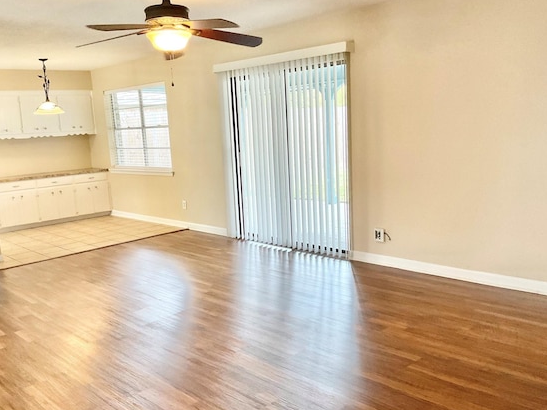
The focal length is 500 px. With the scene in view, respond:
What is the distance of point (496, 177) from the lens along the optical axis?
4.02 metres

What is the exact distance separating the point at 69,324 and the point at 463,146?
3373mm

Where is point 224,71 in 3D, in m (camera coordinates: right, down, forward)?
(-0.58, -1.57, 5.93)

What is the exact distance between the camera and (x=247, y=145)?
5952mm

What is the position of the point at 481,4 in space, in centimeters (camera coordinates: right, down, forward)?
(158, -153, 394)

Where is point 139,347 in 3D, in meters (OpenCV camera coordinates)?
(-0.86, 0.92, 3.21)

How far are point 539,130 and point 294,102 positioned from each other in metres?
2.33

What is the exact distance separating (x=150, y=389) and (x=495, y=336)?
83.0 inches

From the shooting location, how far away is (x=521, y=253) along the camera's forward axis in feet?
13.0

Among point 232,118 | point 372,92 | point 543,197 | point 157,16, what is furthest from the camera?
point 232,118

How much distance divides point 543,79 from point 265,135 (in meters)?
2.81

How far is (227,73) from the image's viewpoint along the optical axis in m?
5.95

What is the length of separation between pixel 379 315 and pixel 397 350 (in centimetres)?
57

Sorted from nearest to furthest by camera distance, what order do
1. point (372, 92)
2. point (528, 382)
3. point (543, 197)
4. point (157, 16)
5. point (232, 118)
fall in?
point (528, 382) → point (157, 16) → point (543, 197) → point (372, 92) → point (232, 118)

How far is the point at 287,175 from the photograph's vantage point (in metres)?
5.49

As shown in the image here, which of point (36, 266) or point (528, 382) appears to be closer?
point (528, 382)

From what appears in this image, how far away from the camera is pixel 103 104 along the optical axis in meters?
8.18

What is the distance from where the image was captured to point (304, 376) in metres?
2.75

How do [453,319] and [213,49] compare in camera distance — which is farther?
[213,49]

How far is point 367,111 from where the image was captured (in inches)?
187

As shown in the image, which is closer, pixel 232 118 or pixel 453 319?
pixel 453 319

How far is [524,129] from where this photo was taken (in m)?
3.83

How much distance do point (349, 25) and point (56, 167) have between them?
5.73m
